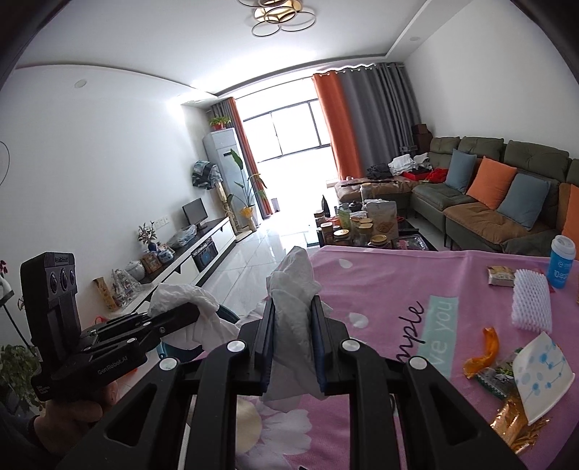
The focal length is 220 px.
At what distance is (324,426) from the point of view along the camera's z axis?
0.547 ft

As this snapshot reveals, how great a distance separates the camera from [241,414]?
0.193m

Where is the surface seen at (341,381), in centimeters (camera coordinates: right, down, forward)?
(1.6, 4.3, 6.3)

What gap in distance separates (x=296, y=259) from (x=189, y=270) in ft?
7.217

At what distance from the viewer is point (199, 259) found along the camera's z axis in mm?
2241

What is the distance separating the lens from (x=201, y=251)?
229.1cm

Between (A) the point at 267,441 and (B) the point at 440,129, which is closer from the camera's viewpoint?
(A) the point at 267,441

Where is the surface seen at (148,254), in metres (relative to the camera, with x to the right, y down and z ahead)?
(-1.331, 0.038, 1.760)

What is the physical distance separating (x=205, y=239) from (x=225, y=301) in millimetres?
905

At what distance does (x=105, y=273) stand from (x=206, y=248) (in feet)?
3.982

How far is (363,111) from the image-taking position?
9.881 ft

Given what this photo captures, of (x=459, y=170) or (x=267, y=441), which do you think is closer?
(x=267, y=441)

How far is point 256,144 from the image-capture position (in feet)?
13.152

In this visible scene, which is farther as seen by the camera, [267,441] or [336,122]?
[336,122]

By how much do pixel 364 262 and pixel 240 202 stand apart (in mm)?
3271

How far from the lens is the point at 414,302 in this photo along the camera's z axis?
11.28 inches

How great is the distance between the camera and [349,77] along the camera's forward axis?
2.767 m
